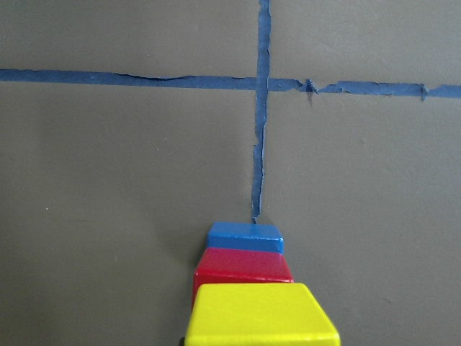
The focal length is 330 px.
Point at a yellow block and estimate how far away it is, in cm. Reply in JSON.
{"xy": [233, 313], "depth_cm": 12.9}
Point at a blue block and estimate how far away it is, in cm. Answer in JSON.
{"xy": [225, 234], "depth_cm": 21.7}
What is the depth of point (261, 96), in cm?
26.2
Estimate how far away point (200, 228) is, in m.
0.27
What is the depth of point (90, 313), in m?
0.27
